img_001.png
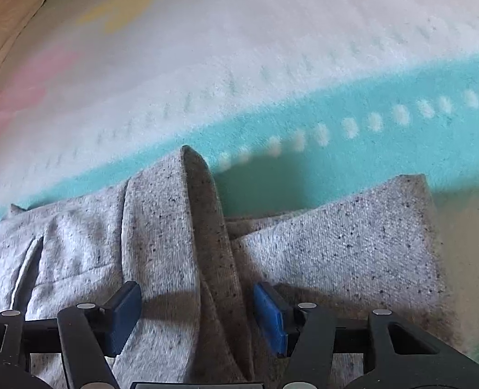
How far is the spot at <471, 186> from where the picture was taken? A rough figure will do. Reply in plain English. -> Roughly 7 inches.
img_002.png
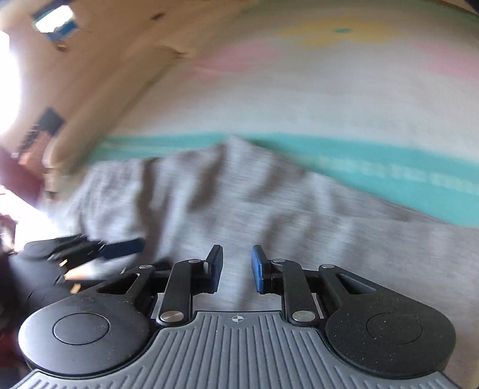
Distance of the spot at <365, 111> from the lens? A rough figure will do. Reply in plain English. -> Close to 11 inches.
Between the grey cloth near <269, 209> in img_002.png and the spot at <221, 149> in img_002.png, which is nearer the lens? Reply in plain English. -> The nearer one is the grey cloth near <269, 209> in img_002.png.
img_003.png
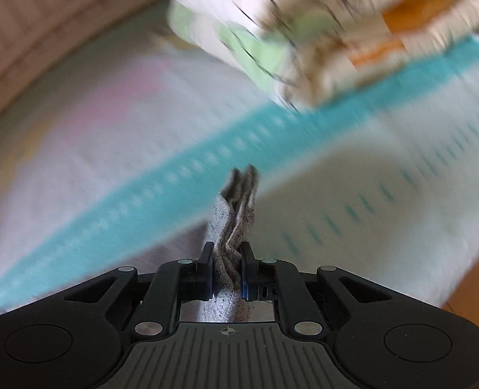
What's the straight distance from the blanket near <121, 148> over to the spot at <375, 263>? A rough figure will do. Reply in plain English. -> About 15 inches.
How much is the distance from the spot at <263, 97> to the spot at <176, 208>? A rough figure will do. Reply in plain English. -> approx 7 inches
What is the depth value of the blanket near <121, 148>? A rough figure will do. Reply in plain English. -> 16 inches or so.
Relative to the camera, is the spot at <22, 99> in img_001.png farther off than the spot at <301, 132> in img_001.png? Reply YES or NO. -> YES.
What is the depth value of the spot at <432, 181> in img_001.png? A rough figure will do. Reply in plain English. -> I'd say 7 inches.
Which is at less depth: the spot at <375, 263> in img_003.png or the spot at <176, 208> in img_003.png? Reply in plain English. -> The spot at <375, 263> in img_003.png is nearer.
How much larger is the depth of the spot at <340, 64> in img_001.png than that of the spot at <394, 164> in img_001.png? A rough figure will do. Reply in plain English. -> Depth difference is 2 inches.
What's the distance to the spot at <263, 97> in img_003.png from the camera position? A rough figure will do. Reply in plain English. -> The spot at <263, 97> in img_003.png sits about 14 inches away.
